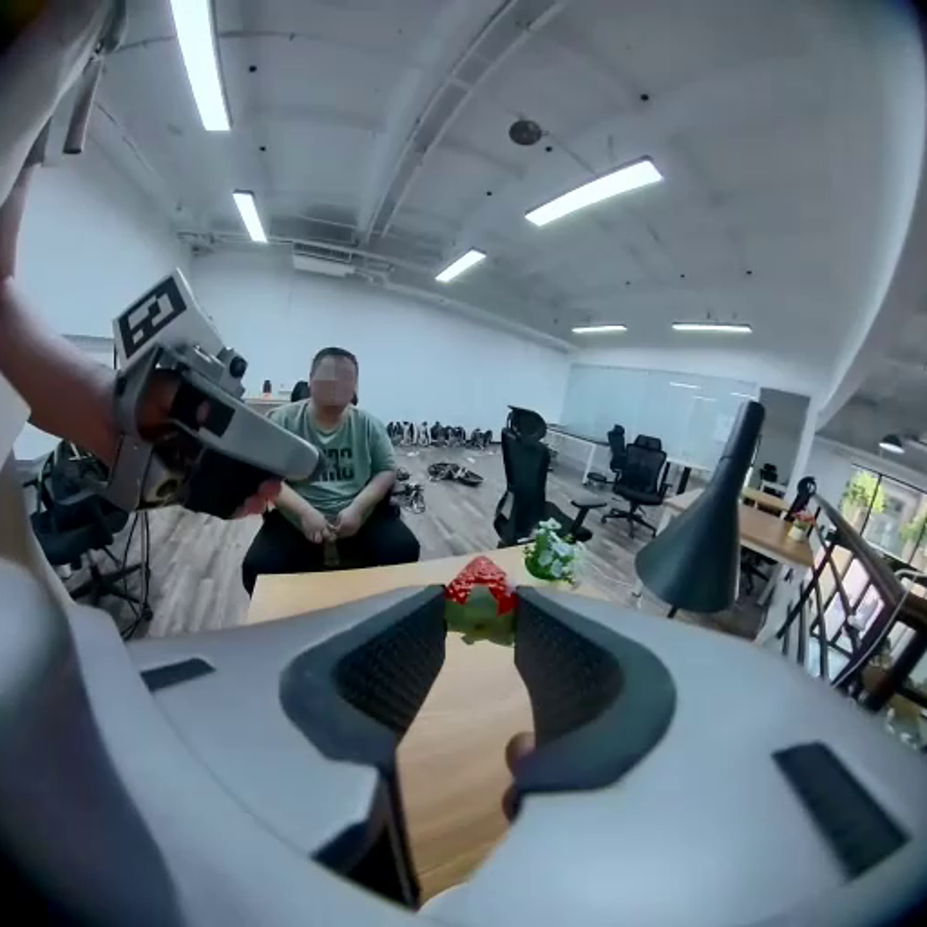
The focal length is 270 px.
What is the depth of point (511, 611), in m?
0.099
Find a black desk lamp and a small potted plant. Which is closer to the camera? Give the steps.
Black desk lamp: at (688, 565), depth ≈ 26.2 cm
Small potted plant: at (551, 554), depth ≈ 56.7 cm
Compare the depths: 26.2 < 56.7
Closer to the camera: black desk lamp
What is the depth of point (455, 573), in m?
0.663
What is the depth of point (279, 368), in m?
3.715
